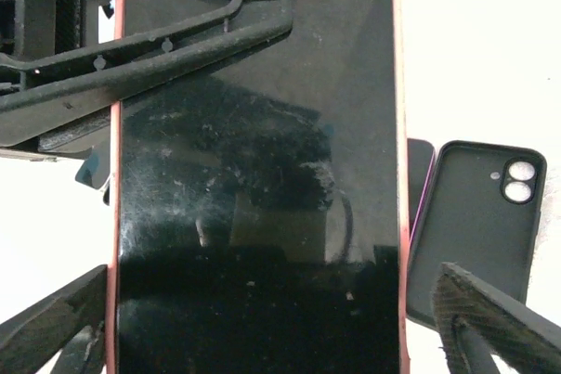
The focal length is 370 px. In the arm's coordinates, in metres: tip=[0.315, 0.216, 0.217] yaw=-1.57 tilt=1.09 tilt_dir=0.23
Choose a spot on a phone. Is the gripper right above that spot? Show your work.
Phone: at (254, 161)
Going straight down, the gripper lands at: (275, 284)
Error right in the picture ≈ 0.005 m (measured in the arm's xy plane; from this camera angle, the point appears left of the landing spot)
Error up in the picture ≈ 0.025 m
Picture right, in the arm's axes = (cos(yaw), sin(yaw)) = (cos(-1.57), sin(-1.57)) = (0.001, -1.000)
Picture up, in the arm's axes = (-sin(yaw), cos(yaw)) = (1.000, 0.001)
Move = error right · picture right + error up · picture up = 0.005 · (0.001, -1.000) + 0.025 · (1.000, 0.001) = (0.025, -0.005) m
Goal = tip + move = (0.315, 0.216) + (0.025, -0.005) = (0.340, 0.211) m
Distance to move = √(0.025² + (-0.005)²) = 0.025 m
Lined up (within 0.02 m)? 0.025 ≥ 0.02, so no
